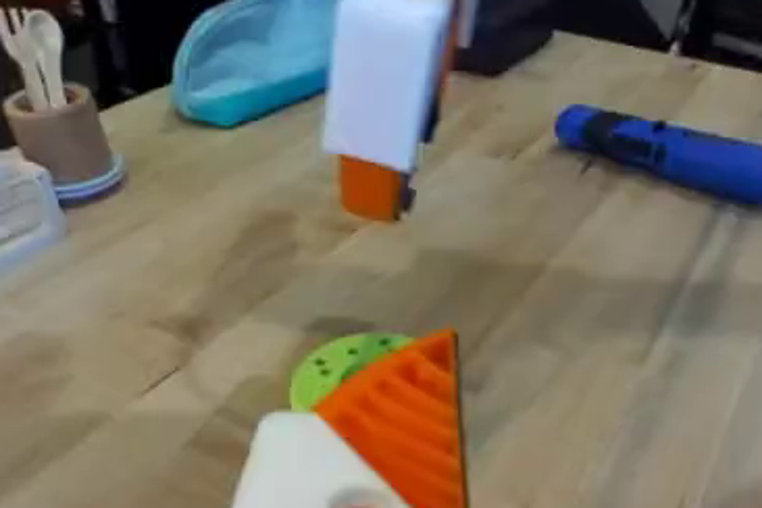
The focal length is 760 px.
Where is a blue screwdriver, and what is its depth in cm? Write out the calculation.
Position in the image: (677, 153)
Edge pixels: (682, 186), (696, 129)
Size in pixels = √((696 - 682)² + (186 - 129)²) = 59 px
Real size ≈ 4.6 cm
Distance = focal length × real size / size in pixels = 760 × 4.6 / 59 = 59.3 cm
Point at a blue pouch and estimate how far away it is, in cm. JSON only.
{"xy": [255, 46], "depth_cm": 68.6}
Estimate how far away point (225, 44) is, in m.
0.66
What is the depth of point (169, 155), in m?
0.63
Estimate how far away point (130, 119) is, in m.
0.69
